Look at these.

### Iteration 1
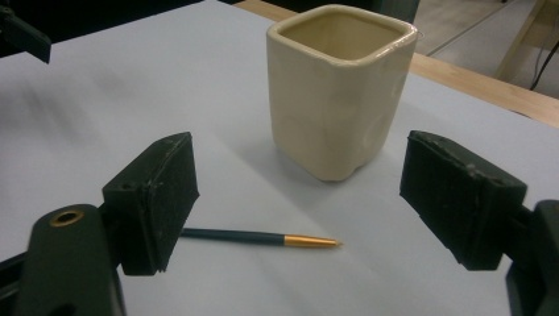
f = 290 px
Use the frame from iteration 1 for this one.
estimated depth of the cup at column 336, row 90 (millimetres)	168

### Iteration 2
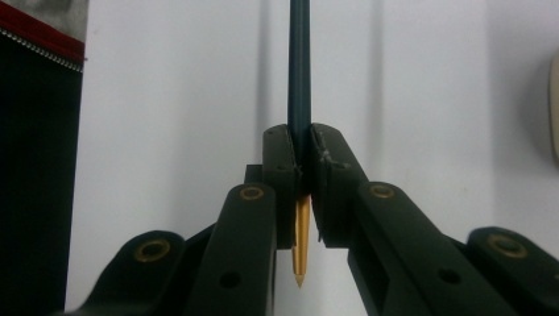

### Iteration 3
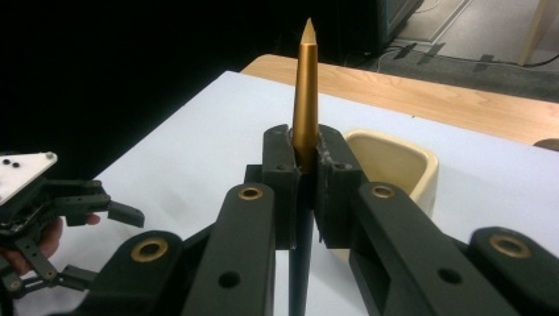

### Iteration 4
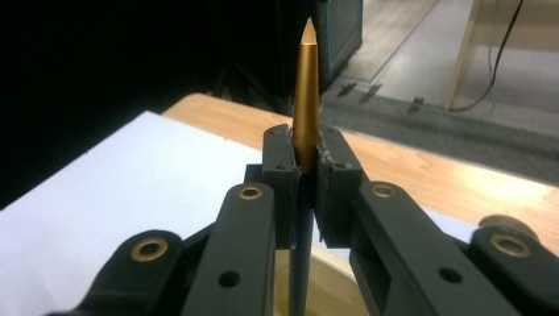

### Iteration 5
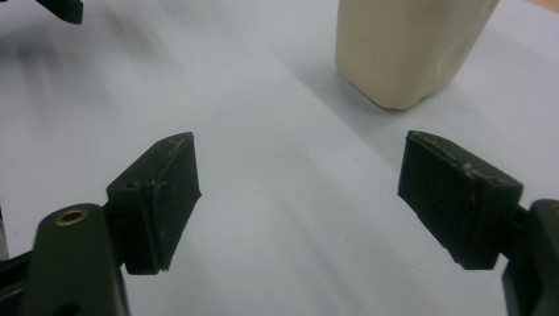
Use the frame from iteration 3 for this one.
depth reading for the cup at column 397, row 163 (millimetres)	240
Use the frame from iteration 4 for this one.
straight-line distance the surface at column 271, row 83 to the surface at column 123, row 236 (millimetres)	1273
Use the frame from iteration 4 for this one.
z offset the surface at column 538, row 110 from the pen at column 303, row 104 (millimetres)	1211
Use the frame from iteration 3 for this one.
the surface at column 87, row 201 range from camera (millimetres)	305
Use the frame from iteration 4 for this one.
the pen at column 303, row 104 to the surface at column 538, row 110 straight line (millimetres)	1706
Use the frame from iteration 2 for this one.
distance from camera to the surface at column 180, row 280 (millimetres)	55
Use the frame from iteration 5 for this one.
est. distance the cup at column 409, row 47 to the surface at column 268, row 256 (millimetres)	154
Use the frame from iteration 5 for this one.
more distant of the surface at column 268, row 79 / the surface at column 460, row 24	surface at column 268, row 79
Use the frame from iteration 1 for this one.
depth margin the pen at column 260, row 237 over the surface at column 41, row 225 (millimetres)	136
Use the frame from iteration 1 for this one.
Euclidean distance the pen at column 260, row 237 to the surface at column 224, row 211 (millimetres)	38
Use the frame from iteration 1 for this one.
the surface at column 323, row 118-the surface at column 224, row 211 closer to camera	surface at column 323, row 118
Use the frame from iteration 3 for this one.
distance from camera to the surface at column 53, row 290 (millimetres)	361
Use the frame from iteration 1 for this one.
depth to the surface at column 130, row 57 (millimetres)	400
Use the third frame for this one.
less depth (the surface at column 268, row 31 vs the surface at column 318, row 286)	surface at column 318, row 286
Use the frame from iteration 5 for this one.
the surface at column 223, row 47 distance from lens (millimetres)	294
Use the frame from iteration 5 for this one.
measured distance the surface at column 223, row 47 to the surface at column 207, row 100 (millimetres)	75
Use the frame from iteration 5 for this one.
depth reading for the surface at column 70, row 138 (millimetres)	245
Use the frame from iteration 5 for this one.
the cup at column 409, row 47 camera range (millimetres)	173
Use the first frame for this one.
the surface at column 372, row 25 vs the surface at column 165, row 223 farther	surface at column 372, row 25
